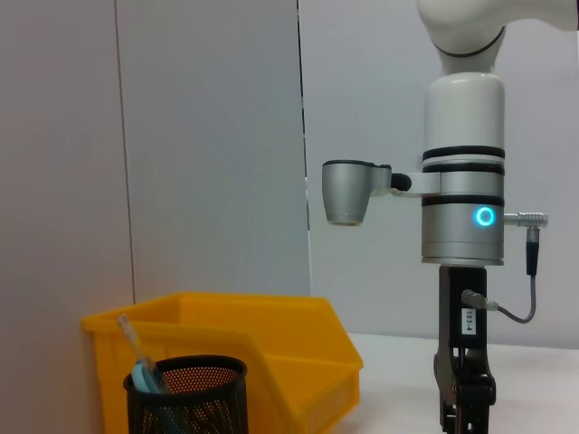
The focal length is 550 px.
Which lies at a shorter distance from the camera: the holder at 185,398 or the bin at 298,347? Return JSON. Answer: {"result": "holder"}
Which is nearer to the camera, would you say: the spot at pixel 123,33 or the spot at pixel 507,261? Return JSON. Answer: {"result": "spot at pixel 123,33"}
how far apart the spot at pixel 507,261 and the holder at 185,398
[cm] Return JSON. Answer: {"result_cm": 58.5}
